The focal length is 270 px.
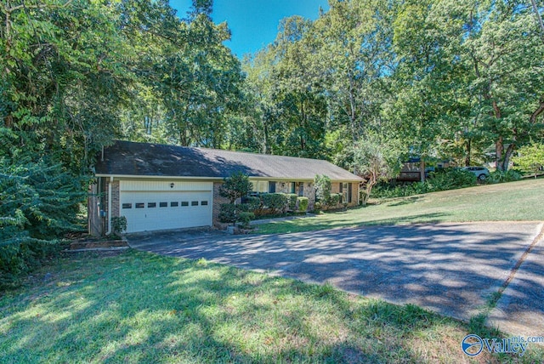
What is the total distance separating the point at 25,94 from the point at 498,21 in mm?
27270

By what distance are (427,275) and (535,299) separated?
107 cm

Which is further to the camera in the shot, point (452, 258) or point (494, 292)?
point (452, 258)

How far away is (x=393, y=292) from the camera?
10.7 ft

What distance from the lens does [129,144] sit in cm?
1373

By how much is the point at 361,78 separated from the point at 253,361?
27.2m

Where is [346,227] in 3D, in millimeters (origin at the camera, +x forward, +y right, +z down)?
(10211, 2827, 1728)

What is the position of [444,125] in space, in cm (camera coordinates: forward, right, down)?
(2059, 1319, -433)

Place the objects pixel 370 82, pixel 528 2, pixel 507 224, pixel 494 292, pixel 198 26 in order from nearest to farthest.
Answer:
1. pixel 494 292
2. pixel 507 224
3. pixel 198 26
4. pixel 528 2
5. pixel 370 82

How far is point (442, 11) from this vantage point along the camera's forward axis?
19.9 metres

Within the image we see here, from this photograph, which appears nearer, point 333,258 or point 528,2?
point 333,258

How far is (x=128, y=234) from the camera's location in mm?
10812

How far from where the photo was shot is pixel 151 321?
9.71 feet

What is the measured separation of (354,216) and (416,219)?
197 inches

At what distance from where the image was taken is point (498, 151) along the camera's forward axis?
73.6ft

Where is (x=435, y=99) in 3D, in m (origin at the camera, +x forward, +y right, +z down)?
(20.89, 12.72, -6.38)

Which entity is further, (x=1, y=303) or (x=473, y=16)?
(x=473, y=16)

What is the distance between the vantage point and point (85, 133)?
960 centimetres

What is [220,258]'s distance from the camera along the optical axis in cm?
614

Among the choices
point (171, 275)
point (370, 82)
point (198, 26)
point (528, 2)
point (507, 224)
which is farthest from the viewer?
point (370, 82)

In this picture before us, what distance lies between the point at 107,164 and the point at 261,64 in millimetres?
23870

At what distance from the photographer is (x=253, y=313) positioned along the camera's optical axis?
2945 millimetres

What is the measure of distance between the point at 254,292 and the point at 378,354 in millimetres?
1727
